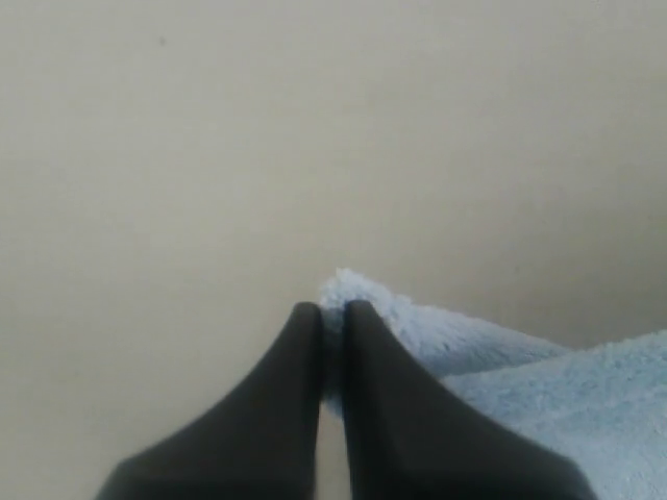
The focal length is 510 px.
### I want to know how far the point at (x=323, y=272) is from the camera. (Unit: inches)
About 11.3 inches.

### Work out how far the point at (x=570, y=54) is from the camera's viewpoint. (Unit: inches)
10.9 inches.

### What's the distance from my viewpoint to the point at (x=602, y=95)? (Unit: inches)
10.7 inches.

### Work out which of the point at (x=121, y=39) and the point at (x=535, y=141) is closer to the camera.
The nearer one is the point at (x=535, y=141).

